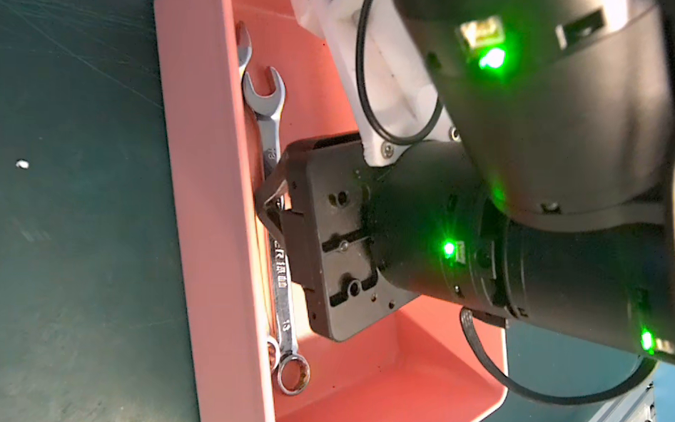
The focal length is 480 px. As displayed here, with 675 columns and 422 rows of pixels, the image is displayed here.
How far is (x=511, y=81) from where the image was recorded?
3.25 inches

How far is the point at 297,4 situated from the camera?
7.42 inches

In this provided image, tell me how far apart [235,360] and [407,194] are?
0.090 metres

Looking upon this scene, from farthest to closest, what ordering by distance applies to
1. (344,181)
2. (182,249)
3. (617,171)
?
(182,249) > (344,181) > (617,171)

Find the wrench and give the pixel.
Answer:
(280, 284)

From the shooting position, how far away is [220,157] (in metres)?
0.182

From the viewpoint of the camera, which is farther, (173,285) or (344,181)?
(173,285)

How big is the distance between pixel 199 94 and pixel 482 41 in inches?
5.38

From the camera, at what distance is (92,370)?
224mm

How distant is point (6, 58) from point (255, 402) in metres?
0.155

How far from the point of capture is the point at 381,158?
176 mm

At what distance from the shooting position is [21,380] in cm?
21.0

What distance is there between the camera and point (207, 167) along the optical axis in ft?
0.638

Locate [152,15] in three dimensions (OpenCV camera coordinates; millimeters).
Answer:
(-83, -85, 232)

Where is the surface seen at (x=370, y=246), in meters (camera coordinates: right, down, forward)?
(0.014, 0.013, 0.185)

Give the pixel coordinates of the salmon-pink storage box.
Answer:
[213, 299]

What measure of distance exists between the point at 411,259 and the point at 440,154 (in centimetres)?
3.7

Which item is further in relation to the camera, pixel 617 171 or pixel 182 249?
pixel 182 249

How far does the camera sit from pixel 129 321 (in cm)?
23.2
